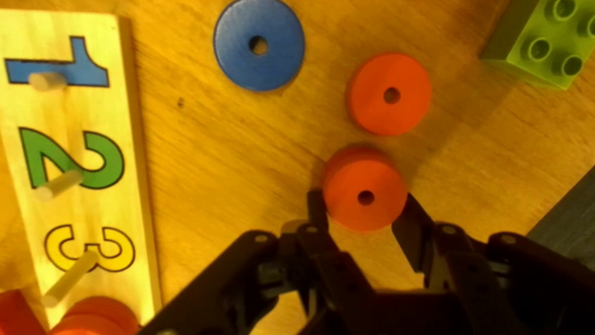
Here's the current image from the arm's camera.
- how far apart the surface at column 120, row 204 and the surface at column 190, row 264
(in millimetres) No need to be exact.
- 49 mm
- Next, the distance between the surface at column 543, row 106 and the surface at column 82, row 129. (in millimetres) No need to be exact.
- 210 mm
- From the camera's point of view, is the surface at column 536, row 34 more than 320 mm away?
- nope
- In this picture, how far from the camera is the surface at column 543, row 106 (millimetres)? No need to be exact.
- 163 mm
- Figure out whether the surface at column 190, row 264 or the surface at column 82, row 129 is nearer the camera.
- the surface at column 82, row 129
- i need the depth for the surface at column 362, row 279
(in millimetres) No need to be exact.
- 92 mm
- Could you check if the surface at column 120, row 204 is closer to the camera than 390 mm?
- yep
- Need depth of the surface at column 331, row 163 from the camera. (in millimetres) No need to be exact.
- 160 mm
